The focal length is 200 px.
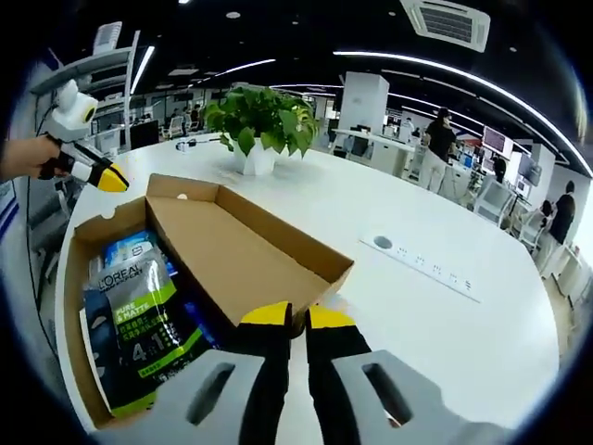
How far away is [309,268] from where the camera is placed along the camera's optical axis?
0.797 feet

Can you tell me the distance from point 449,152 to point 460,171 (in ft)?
1.159

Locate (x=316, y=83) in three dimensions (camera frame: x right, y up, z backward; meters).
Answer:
(0.594, 4.257, -5.064)

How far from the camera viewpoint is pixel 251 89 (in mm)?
422

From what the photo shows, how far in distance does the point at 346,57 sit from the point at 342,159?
14.668ft

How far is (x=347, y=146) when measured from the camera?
4191mm

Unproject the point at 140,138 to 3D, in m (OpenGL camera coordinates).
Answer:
(-2.028, 1.041, -1.749)

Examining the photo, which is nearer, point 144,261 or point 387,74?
point 144,261

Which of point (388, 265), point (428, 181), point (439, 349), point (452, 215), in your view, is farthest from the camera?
point (428, 181)

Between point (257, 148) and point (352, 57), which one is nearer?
point (257, 148)

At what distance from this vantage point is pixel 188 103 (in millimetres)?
4876

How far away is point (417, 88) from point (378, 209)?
589.4 cm

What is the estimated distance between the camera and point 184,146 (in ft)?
2.932

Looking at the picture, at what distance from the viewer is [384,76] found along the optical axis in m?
3.899

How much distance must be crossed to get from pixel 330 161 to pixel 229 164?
1.449ft

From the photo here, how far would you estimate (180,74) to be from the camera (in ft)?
13.100

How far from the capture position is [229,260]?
0.198m
